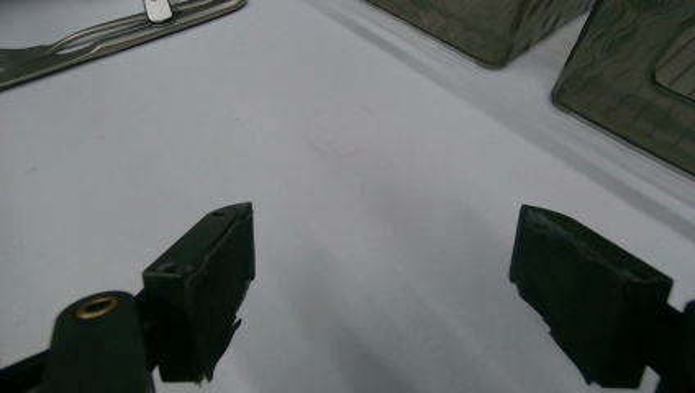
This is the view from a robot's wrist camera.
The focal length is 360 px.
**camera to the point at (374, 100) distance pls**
199 mm

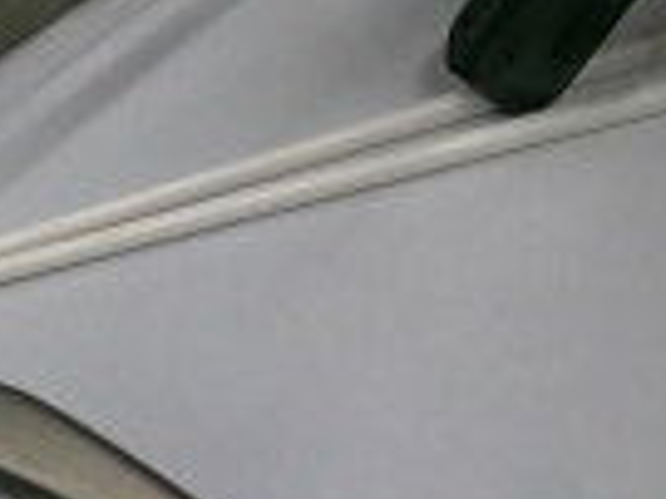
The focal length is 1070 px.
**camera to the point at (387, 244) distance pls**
237 mm

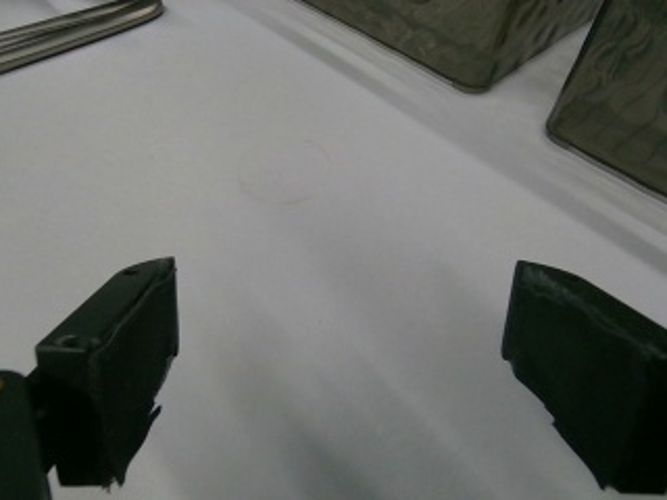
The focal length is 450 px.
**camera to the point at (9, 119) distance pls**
210 mm

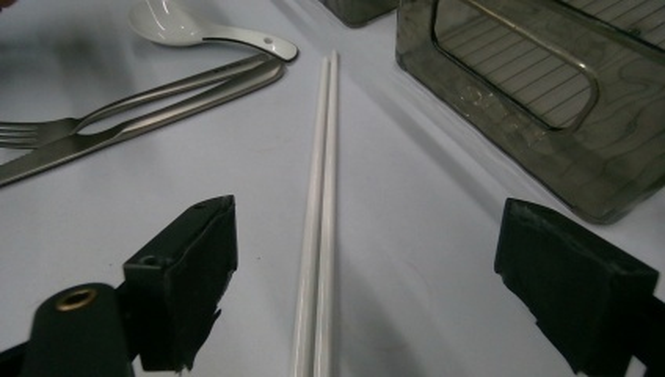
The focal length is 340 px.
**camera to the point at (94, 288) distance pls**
65 mm

